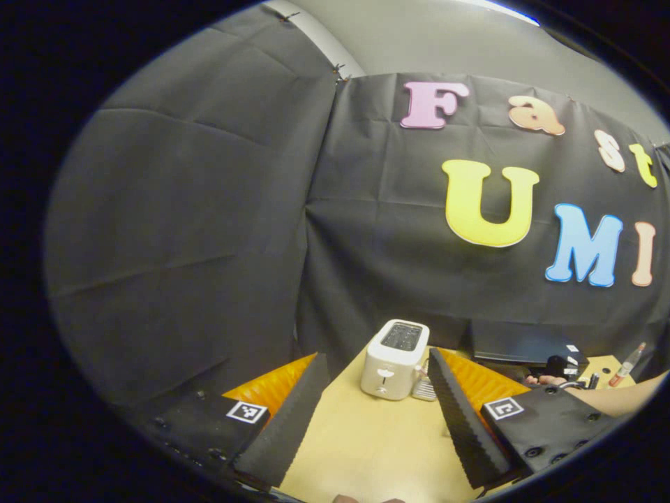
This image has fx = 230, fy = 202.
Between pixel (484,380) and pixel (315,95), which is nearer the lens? Pixel (484,380).
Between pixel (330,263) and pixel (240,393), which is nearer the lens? Pixel (240,393).
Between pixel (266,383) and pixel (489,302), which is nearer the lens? Pixel (266,383).
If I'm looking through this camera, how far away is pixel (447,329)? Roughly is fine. Roughly 69 cm.
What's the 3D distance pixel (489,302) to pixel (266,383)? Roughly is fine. Roughly 77 cm.
